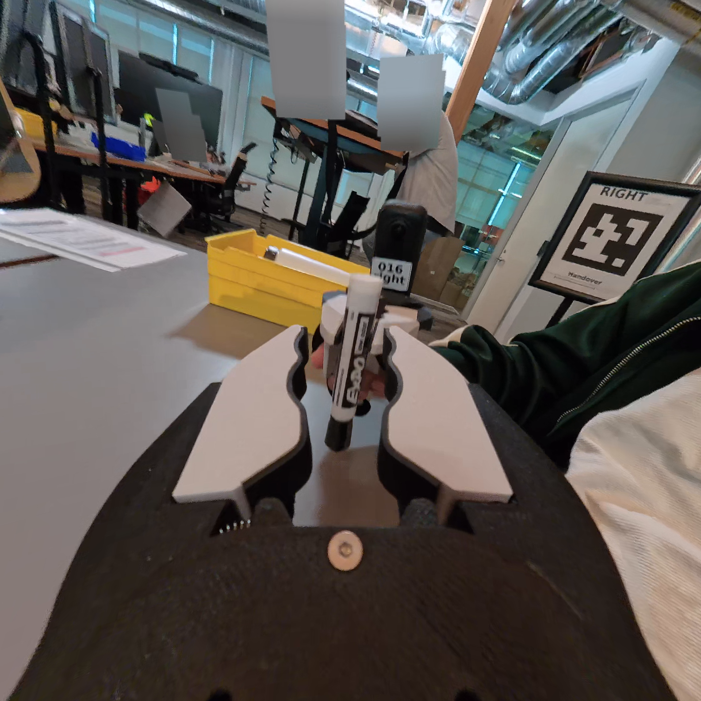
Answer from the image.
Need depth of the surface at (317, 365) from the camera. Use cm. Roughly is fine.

Estimated at 29 centimetres.

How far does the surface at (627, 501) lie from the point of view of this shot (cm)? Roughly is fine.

Depth: 26 centimetres.

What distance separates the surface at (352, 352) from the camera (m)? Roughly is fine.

Close to 0.17 metres.

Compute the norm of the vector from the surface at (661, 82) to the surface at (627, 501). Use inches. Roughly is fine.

Estimated: 134 inches.

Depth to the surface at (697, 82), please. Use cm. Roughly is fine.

Roughly 208 centimetres from the viewpoint.

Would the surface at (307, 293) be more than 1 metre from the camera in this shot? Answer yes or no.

No

